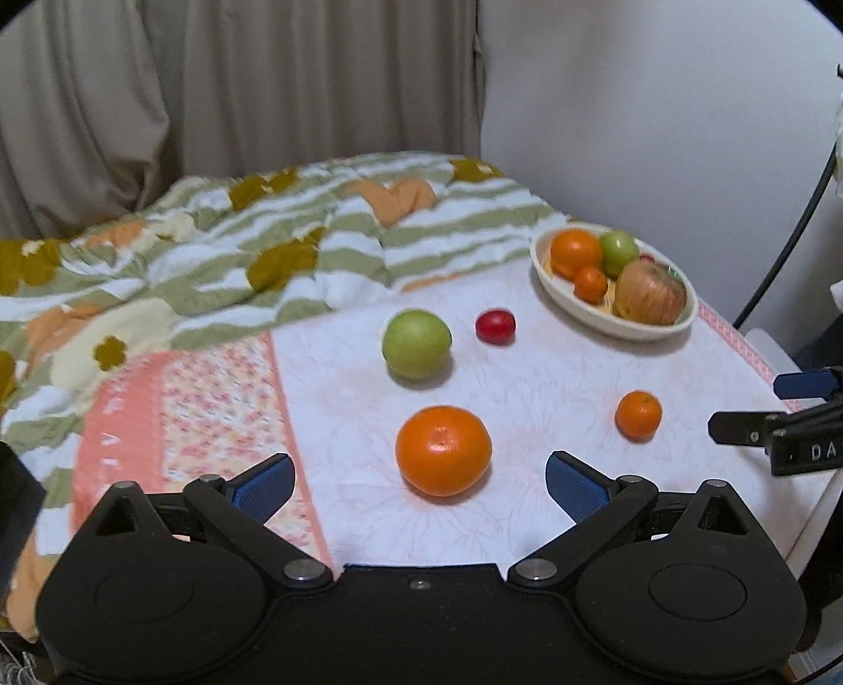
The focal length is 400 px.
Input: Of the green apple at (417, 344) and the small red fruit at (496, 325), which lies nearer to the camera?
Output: The green apple
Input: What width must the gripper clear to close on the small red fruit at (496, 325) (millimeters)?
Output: 36 mm
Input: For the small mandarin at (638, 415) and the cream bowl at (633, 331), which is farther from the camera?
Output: The cream bowl
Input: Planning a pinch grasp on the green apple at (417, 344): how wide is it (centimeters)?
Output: 5.3 cm
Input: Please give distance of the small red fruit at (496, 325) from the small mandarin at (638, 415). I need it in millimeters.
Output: 140 mm
